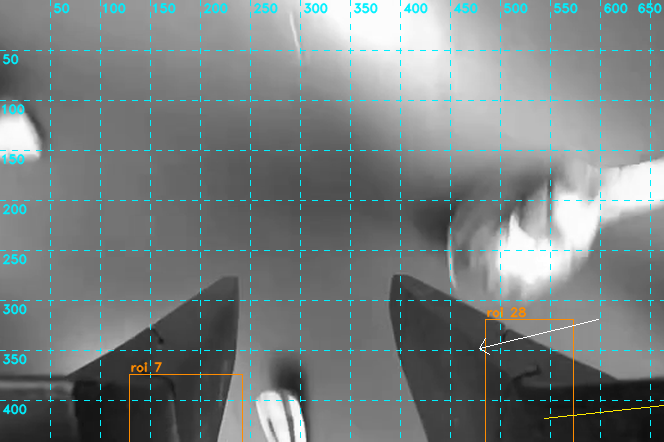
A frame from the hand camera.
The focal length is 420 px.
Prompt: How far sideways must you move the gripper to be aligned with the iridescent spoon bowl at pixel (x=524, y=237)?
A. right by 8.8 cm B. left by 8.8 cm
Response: A

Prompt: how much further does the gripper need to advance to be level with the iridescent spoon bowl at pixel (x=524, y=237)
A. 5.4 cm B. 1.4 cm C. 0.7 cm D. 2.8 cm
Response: A

